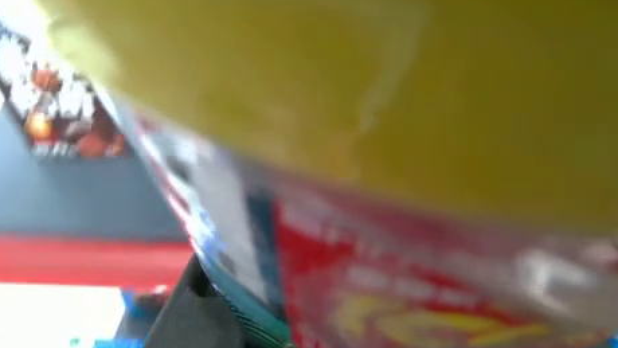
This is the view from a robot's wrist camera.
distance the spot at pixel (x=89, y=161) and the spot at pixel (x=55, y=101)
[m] About 0.060m.
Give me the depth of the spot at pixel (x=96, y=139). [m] Around 0.378m.
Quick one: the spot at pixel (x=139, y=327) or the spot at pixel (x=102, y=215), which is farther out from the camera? It would be the spot at pixel (x=139, y=327).
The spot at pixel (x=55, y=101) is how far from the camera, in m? Its depth is about 0.354m.
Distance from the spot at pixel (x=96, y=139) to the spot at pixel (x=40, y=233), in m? Somewhere around 0.091m.
